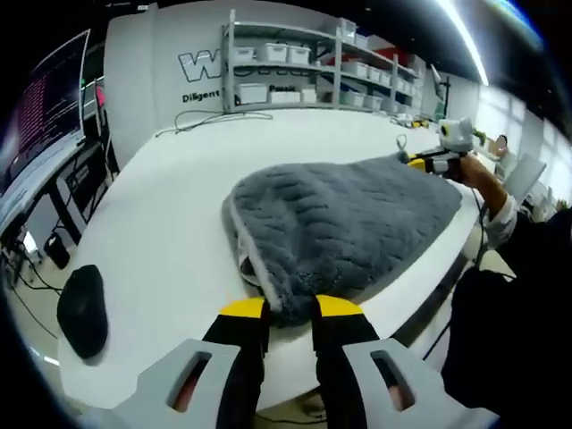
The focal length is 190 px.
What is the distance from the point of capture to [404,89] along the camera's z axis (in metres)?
2.876

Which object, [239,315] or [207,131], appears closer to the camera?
[239,315]

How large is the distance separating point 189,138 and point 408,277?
665 millimetres

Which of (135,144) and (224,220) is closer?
(224,220)

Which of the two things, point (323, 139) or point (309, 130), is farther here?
point (309, 130)

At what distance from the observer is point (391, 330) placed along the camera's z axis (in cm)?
10.7

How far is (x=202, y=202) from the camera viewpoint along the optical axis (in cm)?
23.2

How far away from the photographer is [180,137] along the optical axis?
575 millimetres

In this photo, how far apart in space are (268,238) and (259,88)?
2553mm

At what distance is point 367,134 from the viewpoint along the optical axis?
60.9 cm

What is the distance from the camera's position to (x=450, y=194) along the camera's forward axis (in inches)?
8.87

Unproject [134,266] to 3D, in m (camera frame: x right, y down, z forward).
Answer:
(-0.157, 0.053, 0.139)

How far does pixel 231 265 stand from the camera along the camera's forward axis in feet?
0.509

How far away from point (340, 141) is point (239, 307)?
49.1 cm

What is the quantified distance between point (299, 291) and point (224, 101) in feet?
9.297

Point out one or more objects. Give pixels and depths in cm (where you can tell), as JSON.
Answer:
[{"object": "grey fluffy towel", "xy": [344, 219], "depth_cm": 15.5}, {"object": "monitor", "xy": [45, 107]}, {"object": "white round table", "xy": [162, 223], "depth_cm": 19.5}]

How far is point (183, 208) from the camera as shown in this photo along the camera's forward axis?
0.220 m

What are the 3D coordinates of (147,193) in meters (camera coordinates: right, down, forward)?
(-0.240, -0.035, 0.254)
